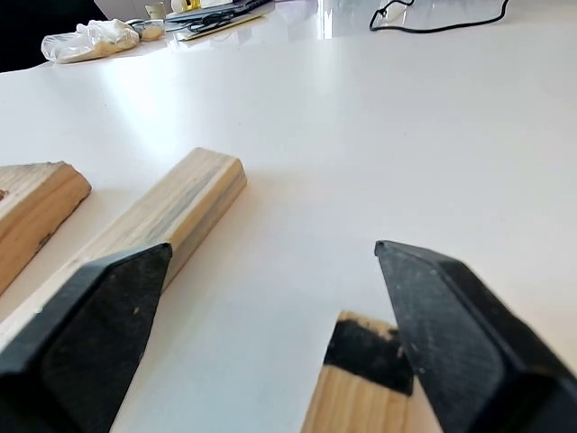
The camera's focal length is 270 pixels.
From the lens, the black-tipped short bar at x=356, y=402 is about 80 mm away.
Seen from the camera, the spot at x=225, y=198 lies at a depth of 159 mm.
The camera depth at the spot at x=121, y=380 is 68 mm.
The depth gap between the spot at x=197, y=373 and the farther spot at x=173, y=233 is 29 mm.
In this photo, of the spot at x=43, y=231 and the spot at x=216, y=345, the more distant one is the spot at x=43, y=231.
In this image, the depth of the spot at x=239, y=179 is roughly 167 mm.
